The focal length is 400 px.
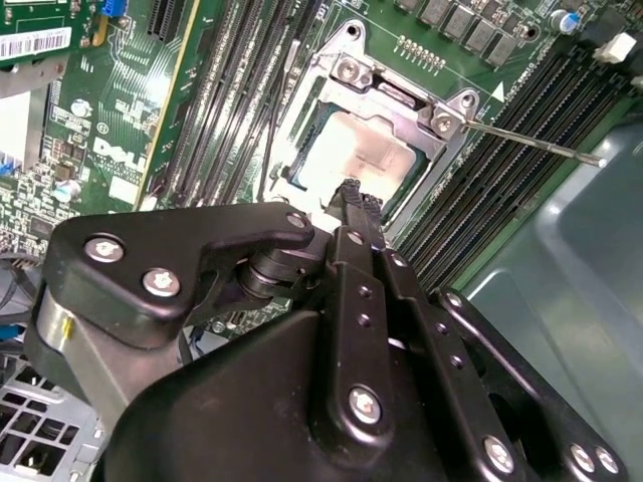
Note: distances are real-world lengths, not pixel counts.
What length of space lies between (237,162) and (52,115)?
0.086 metres

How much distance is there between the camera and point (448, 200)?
0.629 ft

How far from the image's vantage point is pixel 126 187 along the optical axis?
198 mm

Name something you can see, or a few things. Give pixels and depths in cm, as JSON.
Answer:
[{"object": "cpu cover", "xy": [396, 95], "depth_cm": 16.4}, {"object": "thin locking lever", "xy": [533, 142], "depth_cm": 12.9}]

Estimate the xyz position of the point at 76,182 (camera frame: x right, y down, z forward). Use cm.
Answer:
(-12.1, -2.8, 19.8)

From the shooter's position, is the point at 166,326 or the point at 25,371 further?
the point at 25,371

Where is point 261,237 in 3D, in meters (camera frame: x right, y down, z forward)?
(-0.015, 0.000, 0.100)

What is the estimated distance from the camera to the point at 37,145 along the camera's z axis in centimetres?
18.5

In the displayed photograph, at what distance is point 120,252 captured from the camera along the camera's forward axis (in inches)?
2.82

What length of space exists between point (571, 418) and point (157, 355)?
89mm

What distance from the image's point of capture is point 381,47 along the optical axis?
0.158 m

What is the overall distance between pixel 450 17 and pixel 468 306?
4.17 inches

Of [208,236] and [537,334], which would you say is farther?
[537,334]

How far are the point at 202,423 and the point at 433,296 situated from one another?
0.272 ft

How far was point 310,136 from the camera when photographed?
6.98 inches

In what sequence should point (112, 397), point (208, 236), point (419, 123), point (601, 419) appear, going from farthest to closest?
point (419, 123) → point (601, 419) → point (208, 236) → point (112, 397)

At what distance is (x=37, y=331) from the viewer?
7.6 centimetres

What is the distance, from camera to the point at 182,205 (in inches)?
7.60
